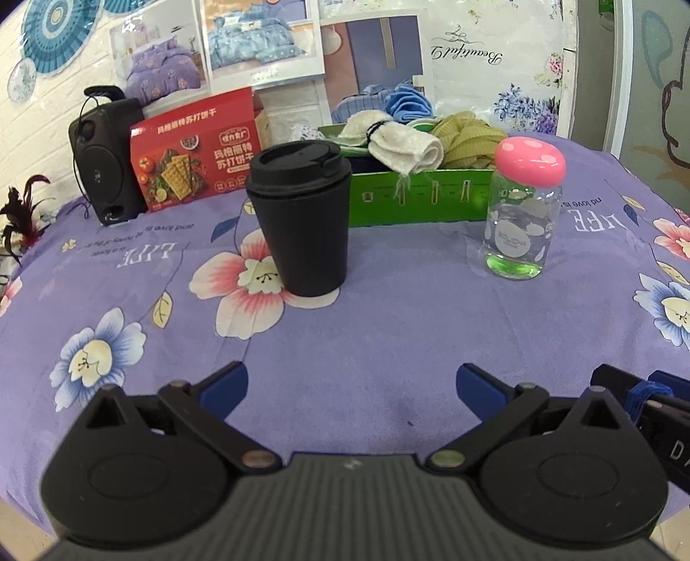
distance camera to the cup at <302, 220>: 9.3 inches
